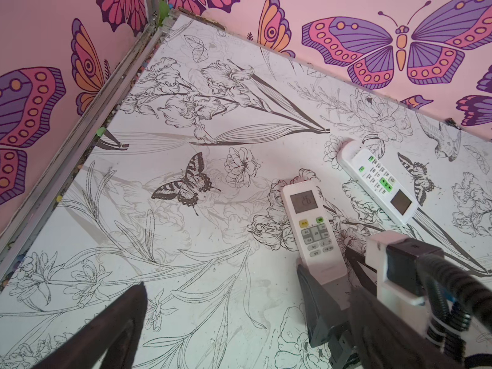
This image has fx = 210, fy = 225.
Would lifting the white remote control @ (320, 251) straight up in the picture leave it on the left side of the image?
No
If a tag for the gripper must sit beside it facing away from the white remote control, should it go on the gripper's left or right side?
Left
